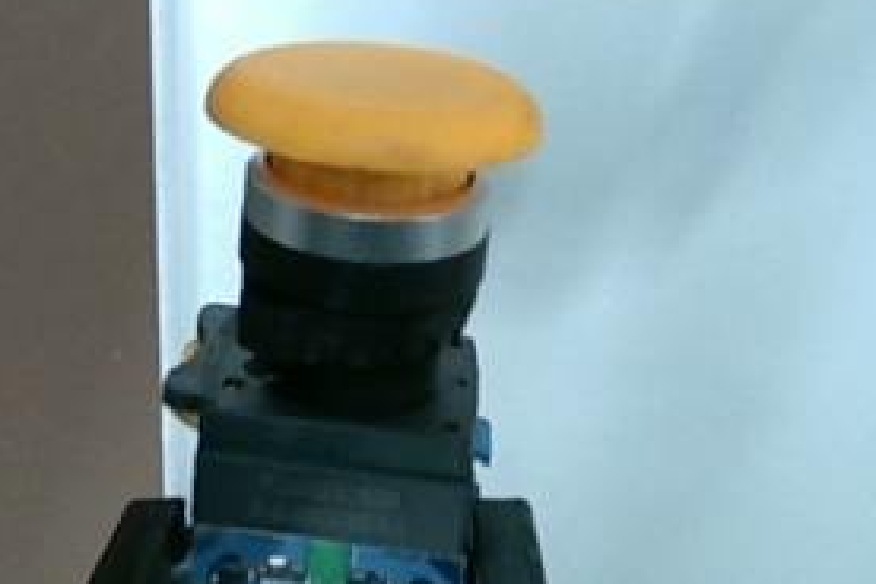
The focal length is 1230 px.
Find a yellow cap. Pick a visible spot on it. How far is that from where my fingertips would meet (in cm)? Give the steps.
Where the fingertips would meet: pixel (326, 563), depth ≈ 16.4 cm
Yellow cap: pixel (360, 125), depth ≈ 13.4 cm
Forward = object depth - fingertip depth = 13.4 - 16.4 = -3.0 cm
Right of the fingertips ≈ 0.6 cm
Down from the fingertips ≈ -5.9 cm
Total distance = √(forward² + right² + down²) = √((-3.0)² + 0.6² + (-5.9)²) = 6.6 cm
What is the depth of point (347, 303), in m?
0.137
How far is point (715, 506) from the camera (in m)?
0.241
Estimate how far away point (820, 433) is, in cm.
23.4
